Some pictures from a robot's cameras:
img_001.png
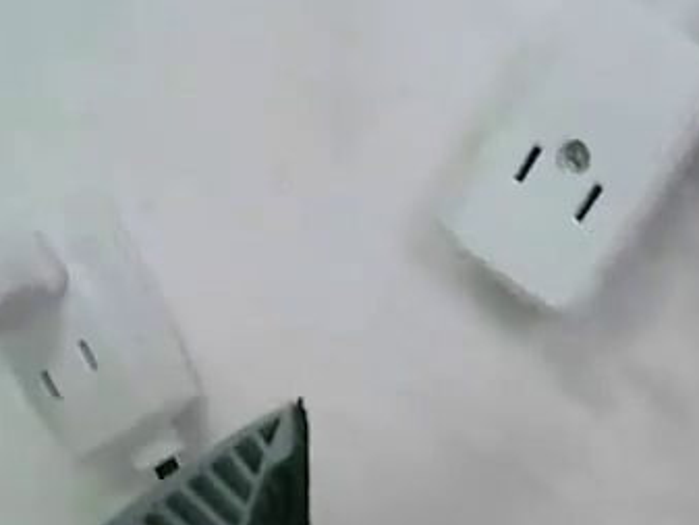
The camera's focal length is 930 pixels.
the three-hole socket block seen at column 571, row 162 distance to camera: 0.16 m
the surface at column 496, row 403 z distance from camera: 0.19 m
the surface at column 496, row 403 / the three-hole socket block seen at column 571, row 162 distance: 0.05 m
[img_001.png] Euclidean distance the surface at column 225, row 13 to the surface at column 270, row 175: 0.04 m
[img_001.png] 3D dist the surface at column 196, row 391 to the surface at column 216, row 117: 0.06 m
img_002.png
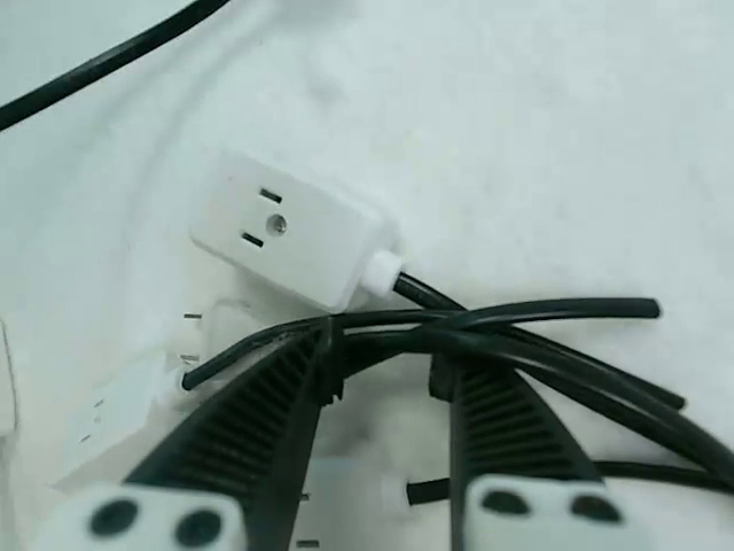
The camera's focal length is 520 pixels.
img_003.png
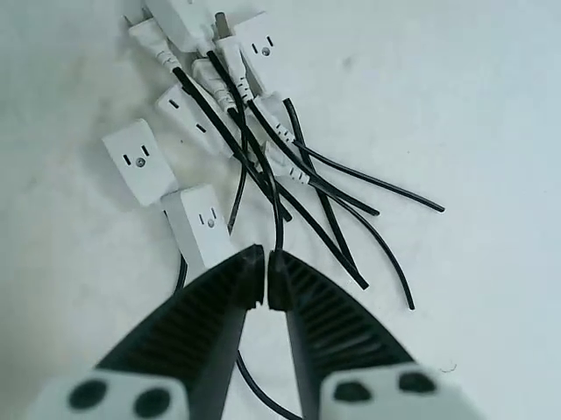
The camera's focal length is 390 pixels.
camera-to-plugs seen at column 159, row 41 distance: 0.25 m
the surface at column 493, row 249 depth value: 0.31 m
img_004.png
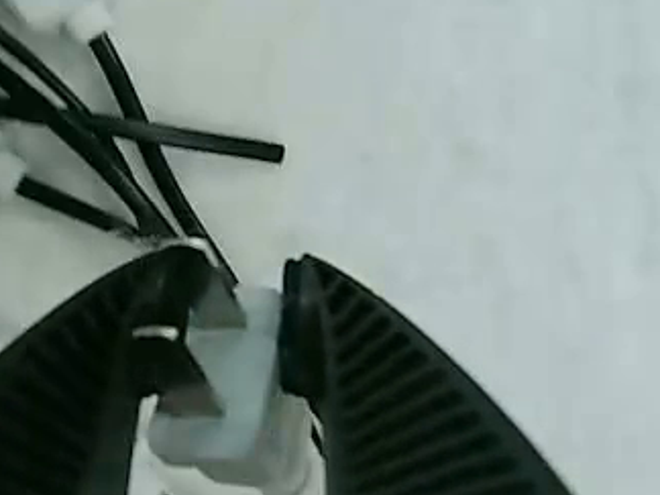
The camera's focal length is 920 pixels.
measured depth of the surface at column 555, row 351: 0.24 m
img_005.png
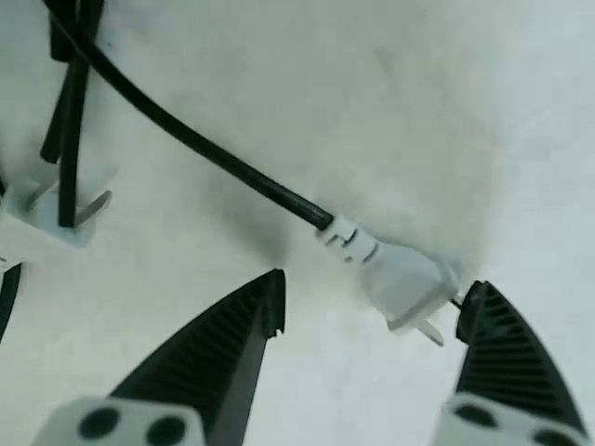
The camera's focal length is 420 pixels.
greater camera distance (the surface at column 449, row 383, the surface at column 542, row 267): The surface at column 449, row 383
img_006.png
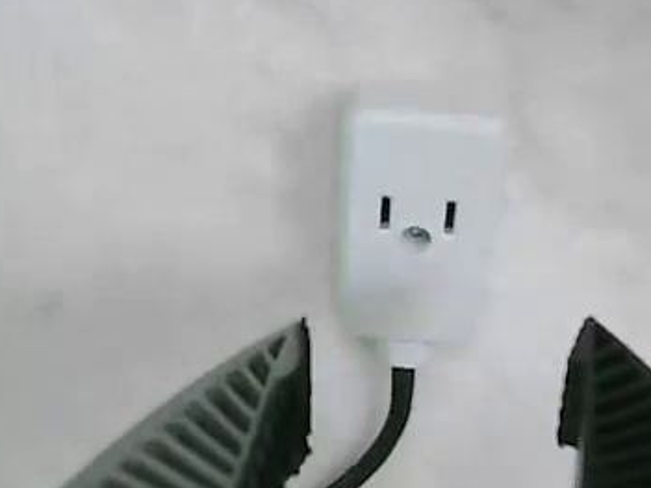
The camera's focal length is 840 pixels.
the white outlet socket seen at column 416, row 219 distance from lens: 0.16 m
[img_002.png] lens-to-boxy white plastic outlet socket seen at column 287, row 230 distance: 0.12 m
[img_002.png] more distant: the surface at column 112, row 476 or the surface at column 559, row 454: The surface at column 112, row 476
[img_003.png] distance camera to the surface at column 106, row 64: 0.25 m
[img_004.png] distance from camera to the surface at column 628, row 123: 0.24 m
